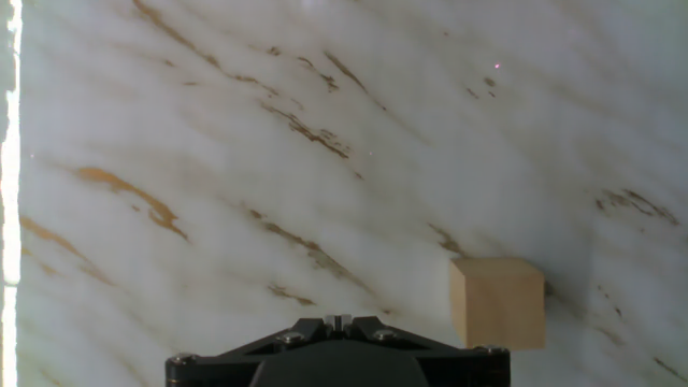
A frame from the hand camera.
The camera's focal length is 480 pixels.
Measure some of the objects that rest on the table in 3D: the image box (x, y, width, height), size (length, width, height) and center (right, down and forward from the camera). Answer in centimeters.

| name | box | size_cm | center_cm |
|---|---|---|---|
| wooden cube | [449, 258, 97, 92] | [6.3, 6.0, 5.9] | [12.0, 8.5, 39.5] |

